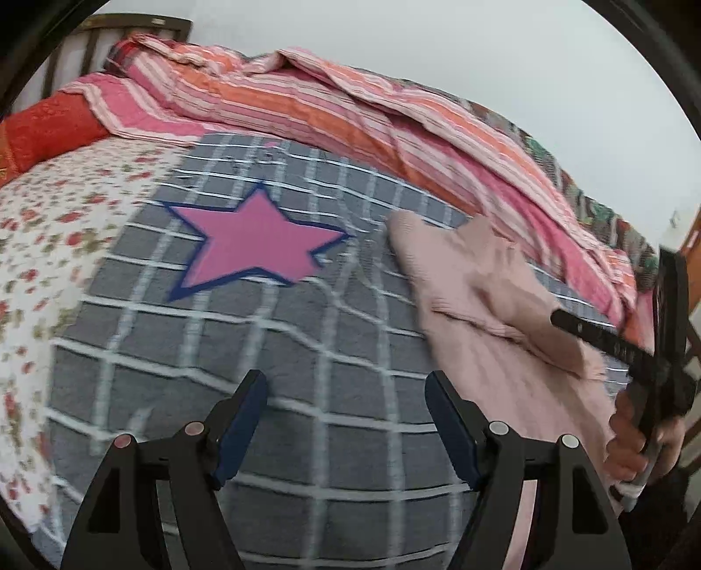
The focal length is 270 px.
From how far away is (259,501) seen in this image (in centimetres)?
8.5

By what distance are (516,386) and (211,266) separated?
0.25 metres

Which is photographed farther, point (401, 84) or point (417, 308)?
point (401, 84)

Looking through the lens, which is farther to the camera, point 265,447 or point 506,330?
point 506,330

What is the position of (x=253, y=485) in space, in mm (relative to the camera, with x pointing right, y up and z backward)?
(-38, -74, -88)

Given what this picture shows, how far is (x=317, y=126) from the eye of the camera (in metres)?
0.38

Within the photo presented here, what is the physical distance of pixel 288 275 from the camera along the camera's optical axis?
0.633ft

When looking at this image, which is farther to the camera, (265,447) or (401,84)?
(401,84)

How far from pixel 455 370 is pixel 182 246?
0.22 m

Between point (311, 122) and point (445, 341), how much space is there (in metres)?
0.40

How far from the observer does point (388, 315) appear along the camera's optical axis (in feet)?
0.65

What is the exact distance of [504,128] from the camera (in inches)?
17.14

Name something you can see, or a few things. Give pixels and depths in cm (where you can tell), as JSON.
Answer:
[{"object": "pink star", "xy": [254, 241], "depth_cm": 20.6}, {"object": "red pillow", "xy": [48, 127]}]

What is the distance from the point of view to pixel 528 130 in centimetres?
47.7

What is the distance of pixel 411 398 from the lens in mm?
151

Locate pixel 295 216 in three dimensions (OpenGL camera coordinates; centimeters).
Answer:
(-5.1, 8.8, -25.7)

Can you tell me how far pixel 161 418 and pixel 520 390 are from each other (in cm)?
23.8

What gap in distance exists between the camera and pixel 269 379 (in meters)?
0.12
